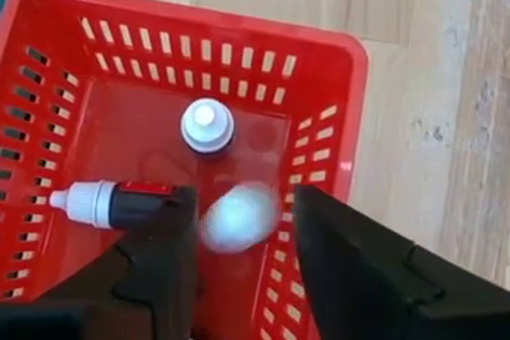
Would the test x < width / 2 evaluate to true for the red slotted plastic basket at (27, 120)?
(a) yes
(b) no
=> (a) yes
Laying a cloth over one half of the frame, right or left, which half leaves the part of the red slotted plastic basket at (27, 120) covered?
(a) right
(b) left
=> (b) left
